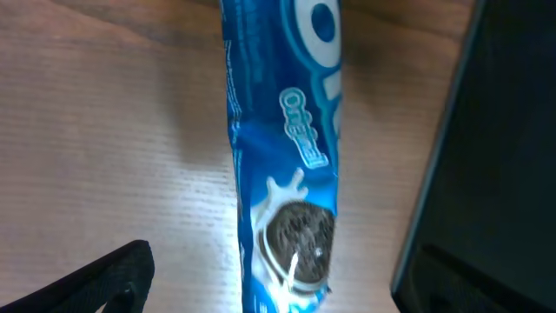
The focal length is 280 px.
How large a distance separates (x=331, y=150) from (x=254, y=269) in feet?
0.20

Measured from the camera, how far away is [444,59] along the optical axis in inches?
5.38

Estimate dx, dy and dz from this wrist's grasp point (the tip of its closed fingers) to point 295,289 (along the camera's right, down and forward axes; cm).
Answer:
(0.8, 2.3, 2.4)

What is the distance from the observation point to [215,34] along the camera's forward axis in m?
0.13

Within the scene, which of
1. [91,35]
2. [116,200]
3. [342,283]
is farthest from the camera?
[342,283]

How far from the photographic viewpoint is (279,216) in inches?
4.50

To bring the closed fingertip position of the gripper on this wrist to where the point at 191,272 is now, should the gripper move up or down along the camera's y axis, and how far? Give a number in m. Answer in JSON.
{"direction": "down", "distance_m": 0.033}

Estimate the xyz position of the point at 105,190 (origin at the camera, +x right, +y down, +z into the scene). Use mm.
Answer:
(-90, 17, 144)

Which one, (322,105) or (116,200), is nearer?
(322,105)

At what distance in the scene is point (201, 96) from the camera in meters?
0.13

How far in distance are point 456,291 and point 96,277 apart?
0.09m

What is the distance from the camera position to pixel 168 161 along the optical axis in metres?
0.14

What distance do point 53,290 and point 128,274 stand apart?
2.2 centimetres

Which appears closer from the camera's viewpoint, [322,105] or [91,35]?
[322,105]

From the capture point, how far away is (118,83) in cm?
12.9

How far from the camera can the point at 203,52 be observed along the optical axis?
0.419 ft

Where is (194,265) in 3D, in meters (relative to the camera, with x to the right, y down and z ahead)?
(-0.050, 0.063, 0.162)

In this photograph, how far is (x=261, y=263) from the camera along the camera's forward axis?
12.0cm

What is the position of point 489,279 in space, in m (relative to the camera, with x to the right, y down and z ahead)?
(0.050, 0.029, 0.066)

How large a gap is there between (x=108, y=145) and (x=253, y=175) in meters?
0.08

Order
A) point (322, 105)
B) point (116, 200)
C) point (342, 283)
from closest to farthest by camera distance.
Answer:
point (322, 105) → point (116, 200) → point (342, 283)

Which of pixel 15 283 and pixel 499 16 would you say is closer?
pixel 499 16

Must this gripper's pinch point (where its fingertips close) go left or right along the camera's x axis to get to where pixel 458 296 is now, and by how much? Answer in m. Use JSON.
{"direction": "right", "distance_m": 0.046}

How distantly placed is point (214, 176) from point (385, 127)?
0.09 m

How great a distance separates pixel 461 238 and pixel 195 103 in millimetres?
140

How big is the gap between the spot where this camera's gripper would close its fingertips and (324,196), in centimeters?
3.0

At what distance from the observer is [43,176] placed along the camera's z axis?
13.9 cm
